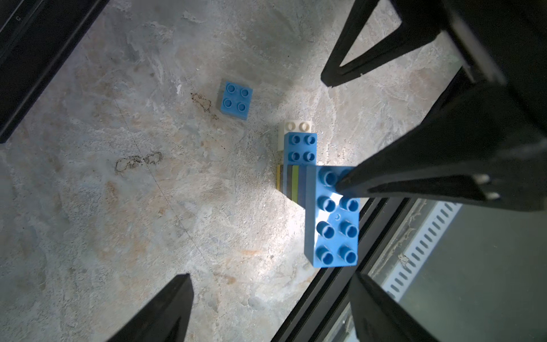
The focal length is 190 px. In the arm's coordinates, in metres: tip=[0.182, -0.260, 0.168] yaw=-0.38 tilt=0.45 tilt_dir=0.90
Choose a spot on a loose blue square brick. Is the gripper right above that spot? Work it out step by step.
Loose blue square brick: pixel (236, 101)
Spot straight below the gripper: (253, 209)
Gap right in the image ~ -0.021 m
Gap up in the image ~ 0.124 m
Image right, in the arm's axes = (cos(yaw), sin(yaw)) = (cos(-0.38), sin(-0.38)) = (0.929, -0.371)
Image up, in the arm's axes = (-sin(yaw), cos(yaw)) = (0.371, 0.929)
Move = gap right * image right + gap up * image up = -0.021 * (0.929, -0.371) + 0.124 * (0.371, 0.929) = (0.026, 0.123) m
Goal = tip + move = (0.182, -0.260) + (0.026, 0.123) = (0.208, -0.137) m
Length of the move = sqrt(0.026**2 + 0.123**2) = 0.126 m
Lined up (within 0.02 m)? 0.126 >= 0.02, so no
